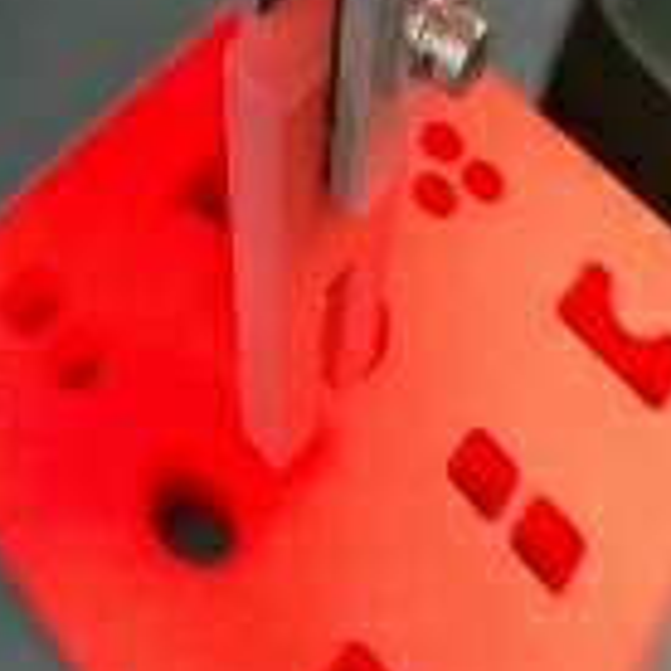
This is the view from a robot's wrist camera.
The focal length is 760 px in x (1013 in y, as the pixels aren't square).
Of the two, the spot at pixel column 279, row 148 and the spot at pixel column 532, row 537, the farther is the spot at pixel column 532, row 537.
Measured from the camera, the spot at pixel column 493, row 376 is 10 inches away.
The spot at pixel column 206, row 182 and the spot at pixel column 138, row 493 differ in depth, and the closer of them is the spot at pixel column 138, row 493.
